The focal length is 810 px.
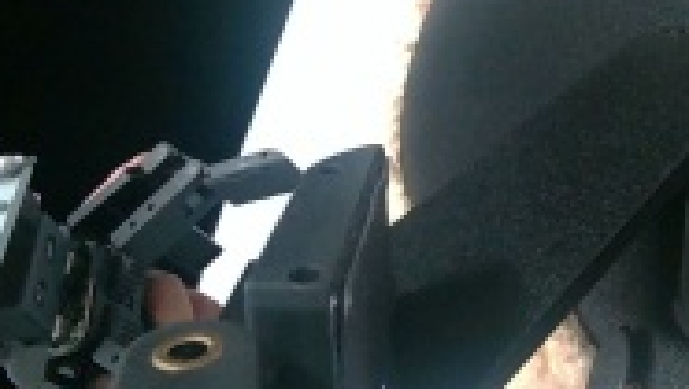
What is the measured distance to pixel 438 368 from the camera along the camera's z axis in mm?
81

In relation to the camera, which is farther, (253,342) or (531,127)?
(531,127)

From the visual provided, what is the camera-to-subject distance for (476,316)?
3.30 inches

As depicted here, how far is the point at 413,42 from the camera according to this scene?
0.236 m

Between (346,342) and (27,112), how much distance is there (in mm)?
620

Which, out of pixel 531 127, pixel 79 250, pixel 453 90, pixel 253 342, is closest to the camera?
pixel 253 342

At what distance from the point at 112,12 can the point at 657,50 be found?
0.567 meters

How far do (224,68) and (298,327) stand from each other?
59.3 cm

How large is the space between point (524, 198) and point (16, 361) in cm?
27.9

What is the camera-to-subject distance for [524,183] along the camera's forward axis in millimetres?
100

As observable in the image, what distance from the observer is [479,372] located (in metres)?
0.077

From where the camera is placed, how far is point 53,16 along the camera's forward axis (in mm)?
618

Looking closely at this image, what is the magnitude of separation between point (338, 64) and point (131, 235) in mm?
124

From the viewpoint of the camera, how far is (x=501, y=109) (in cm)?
17.5

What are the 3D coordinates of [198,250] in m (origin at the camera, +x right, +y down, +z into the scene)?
(-0.061, 0.023, 0.361)

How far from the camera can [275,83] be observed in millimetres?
503

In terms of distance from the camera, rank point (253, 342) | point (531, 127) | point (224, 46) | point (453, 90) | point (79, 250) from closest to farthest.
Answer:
point (253, 342), point (531, 127), point (453, 90), point (79, 250), point (224, 46)

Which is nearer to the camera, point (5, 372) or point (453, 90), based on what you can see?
point (453, 90)

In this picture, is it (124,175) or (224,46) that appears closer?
(124,175)

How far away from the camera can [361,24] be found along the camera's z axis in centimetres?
37.6

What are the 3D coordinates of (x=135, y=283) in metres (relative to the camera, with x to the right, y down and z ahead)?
(-0.083, 0.036, 0.347)

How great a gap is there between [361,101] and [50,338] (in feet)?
0.494

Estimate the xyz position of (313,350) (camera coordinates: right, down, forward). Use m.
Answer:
(-0.002, 0.013, 0.070)
